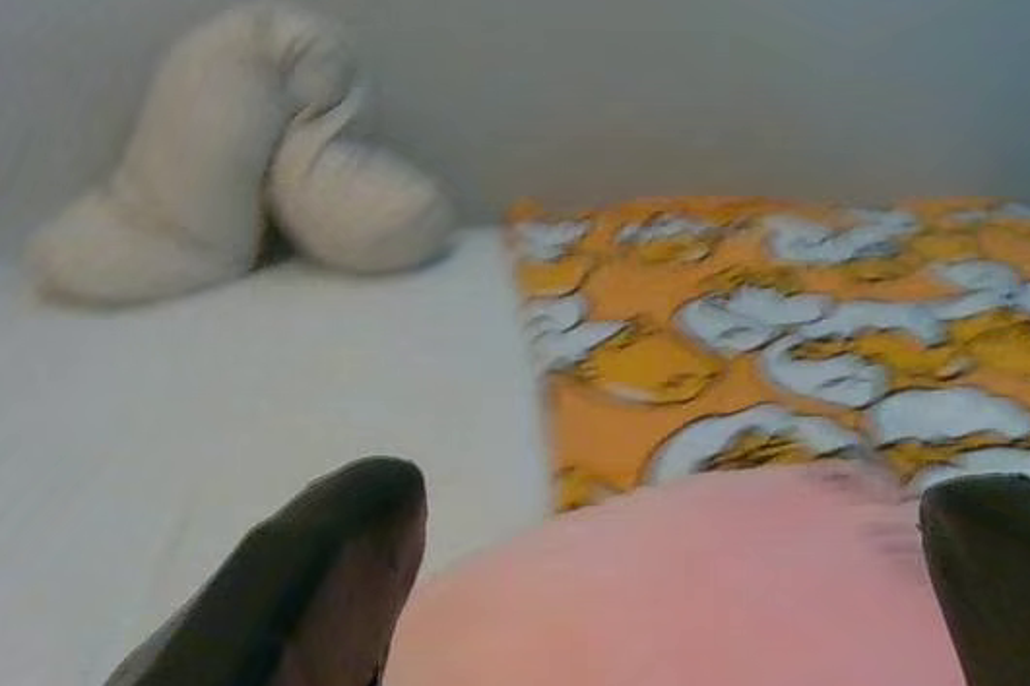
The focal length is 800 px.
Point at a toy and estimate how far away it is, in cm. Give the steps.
Pixel: (227, 152)
Edges: (214, 18), (246, 271)
Size in pixels = √((246 - 214)² + (271 - 18)²) = 255 px
Real size ≈ 27.6 cm
Depth = focal length × real size / size in pixels = 800 × 27.6 / 255 = 86.6 cm
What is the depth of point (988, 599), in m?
0.088
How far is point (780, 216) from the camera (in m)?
1.091
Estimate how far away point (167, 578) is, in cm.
48.7
